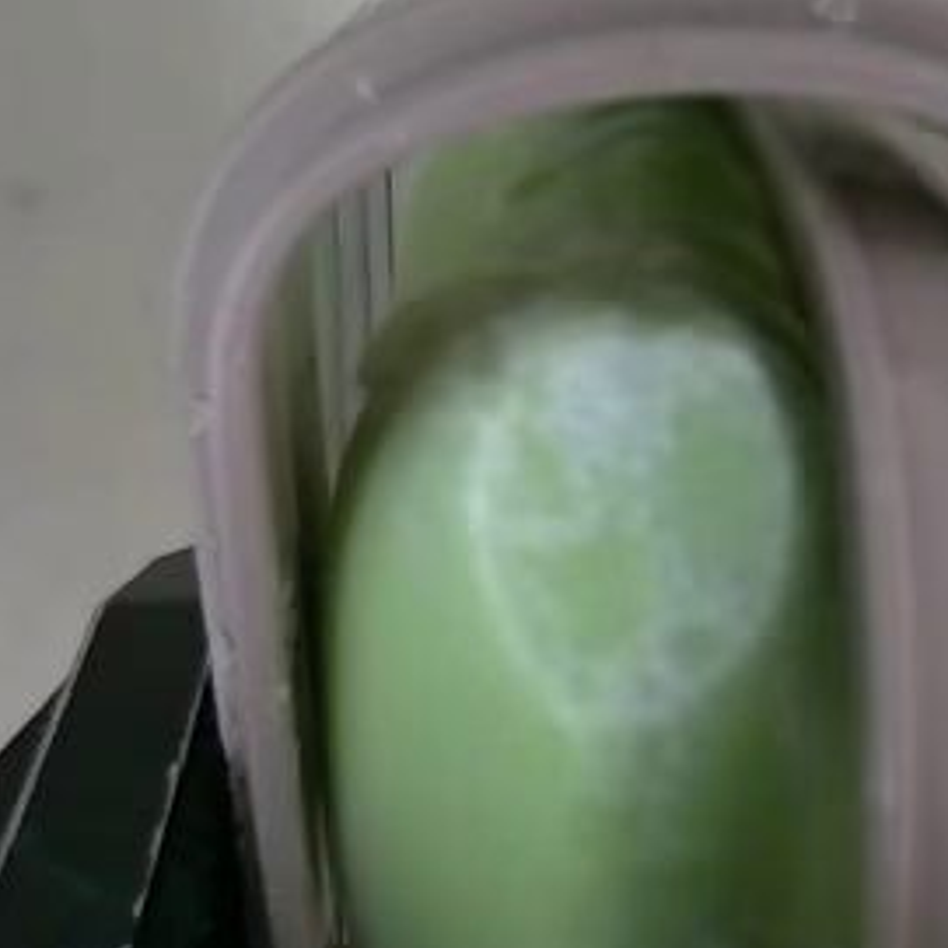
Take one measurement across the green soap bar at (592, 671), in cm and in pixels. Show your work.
Real span ≈ 2.2 cm
Edges: (326, 690), (850, 654)
Span in the image = √((850 − 326)² + (690 − 654)²) = 525 px
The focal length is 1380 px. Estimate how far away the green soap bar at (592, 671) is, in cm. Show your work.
Depth = focal length × real span ÷ span in the image = 1380 × 2.2 ÷ 525 = 5.8 cm
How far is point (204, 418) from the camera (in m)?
0.059
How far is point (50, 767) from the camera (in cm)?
6.6
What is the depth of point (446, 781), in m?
0.057
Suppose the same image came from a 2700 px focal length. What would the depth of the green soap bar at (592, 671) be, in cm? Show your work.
Depth = focal length × real span ÷ span in the image = 2700 × 2.2 ÷ 525 = 11.3 cm
